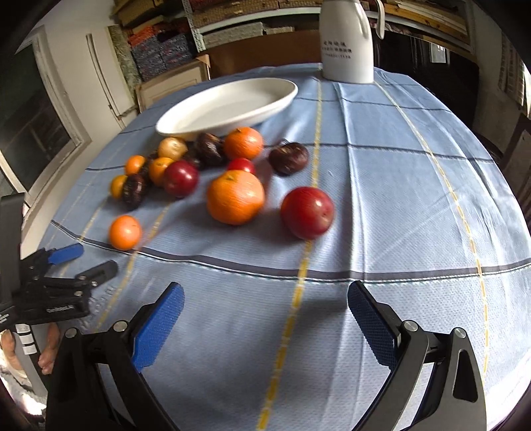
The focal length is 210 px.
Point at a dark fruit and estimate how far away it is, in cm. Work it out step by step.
Pixel: (288, 159)
Edge pixels: (268, 157), (308, 160)
Apparent size = sqrt((308 - 268)^2 + (160 - 157)^2) = 40 px
Real size: about 4.0 cm
Distance = focal length * real size / apparent size = 210 * 4.0 / 40 = 21.0 cm
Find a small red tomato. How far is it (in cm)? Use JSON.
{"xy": [240, 163], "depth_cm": 19.0}
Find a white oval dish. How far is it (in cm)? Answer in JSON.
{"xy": [222, 108], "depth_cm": 35.2}
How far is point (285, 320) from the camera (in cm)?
11.8
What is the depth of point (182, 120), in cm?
34.7
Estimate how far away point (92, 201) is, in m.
0.27
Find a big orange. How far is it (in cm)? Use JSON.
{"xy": [235, 196], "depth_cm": 15.0}
